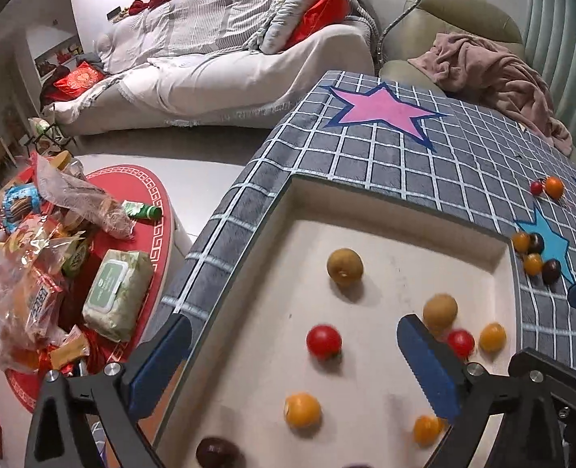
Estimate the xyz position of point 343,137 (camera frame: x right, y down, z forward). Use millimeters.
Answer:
(71, -124, 299)

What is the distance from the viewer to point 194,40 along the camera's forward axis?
119.4 centimetres

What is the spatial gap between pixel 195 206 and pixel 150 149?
692 millimetres

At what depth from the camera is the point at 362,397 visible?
128 mm

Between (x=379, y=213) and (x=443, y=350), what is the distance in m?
0.140

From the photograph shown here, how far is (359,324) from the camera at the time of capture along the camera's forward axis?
159 mm

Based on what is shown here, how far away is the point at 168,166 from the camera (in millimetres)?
1210

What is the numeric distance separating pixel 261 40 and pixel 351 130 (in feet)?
2.992

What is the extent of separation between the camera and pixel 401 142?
292 mm

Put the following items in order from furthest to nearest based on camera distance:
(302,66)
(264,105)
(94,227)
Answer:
(264,105) → (302,66) → (94,227)

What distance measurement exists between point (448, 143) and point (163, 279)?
52.5cm

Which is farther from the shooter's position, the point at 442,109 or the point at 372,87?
the point at 372,87

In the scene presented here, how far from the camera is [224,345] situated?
0.152 meters

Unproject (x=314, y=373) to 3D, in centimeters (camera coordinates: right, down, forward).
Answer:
(1.6, 8.9, 14.1)

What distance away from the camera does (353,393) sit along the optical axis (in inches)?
5.14

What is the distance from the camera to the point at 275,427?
0.395 ft

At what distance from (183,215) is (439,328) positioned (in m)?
1.035

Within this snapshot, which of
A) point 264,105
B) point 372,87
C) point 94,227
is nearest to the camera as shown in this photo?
point 372,87

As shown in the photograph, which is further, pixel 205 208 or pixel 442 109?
pixel 205 208

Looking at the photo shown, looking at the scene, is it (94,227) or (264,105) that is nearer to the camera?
(94,227)

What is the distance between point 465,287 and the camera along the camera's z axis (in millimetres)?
167

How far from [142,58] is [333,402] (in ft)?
7.242

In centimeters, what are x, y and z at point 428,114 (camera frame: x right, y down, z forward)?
(24.4, -21.3, 35.3)
